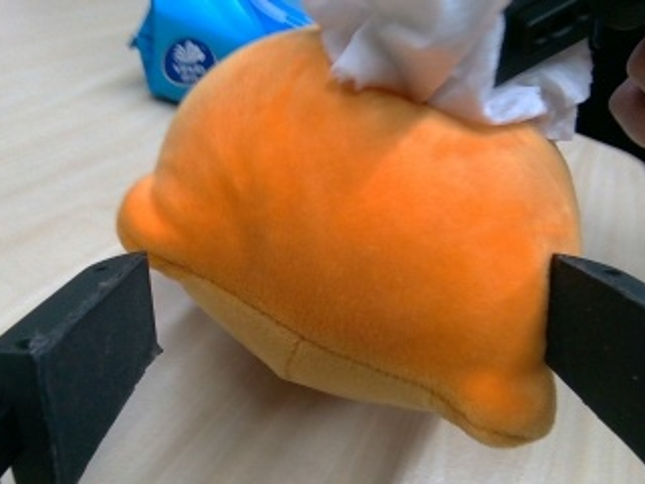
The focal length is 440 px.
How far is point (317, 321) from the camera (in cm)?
9.7
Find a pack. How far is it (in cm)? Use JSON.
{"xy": [202, 37], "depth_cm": 25.0}
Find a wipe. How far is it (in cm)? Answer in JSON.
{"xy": [422, 51], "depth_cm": 8.8}
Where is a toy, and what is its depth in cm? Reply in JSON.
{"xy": [353, 253], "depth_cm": 8.3}
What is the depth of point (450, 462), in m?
0.143
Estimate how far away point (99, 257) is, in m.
0.180
